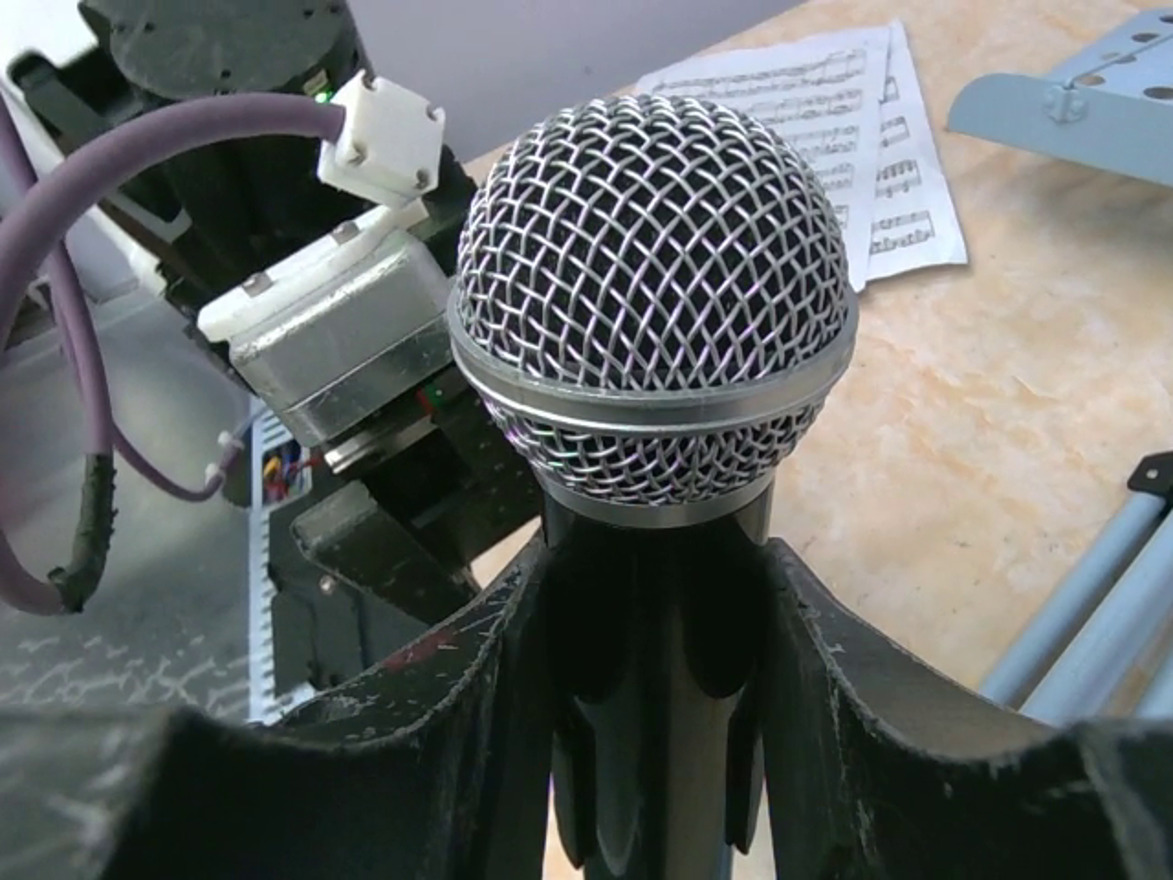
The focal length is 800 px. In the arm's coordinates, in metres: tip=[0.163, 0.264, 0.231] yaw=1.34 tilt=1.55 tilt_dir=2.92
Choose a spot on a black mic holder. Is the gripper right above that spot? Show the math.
Black mic holder: pixel (655, 673)
Where the gripper would land: (665, 554)
Offset right in the image: about 0.003 m
Offset up in the image: about -0.028 m
Image right, in the arm's axes = (cos(yaw), sin(yaw)) = (cos(1.34), sin(1.34)) = (0.229, 0.973)
Image up, in the arm's axes = (-sin(yaw), cos(yaw)) = (-0.973, 0.229)
Move = offset right * image right + offset up * image up = 0.003 * (0.229, 0.973) + (-0.028) * (-0.973, 0.229) = (0.028, -0.003) m
Goal = tip + move = (0.163, 0.264) + (0.028, -0.003) = (0.191, 0.261) m
Distance to move = sqrt(0.028^2 + (-0.003)^2) = 0.028 m
Lined up (within 0.02 m)? 0.028 >= 0.02, so no
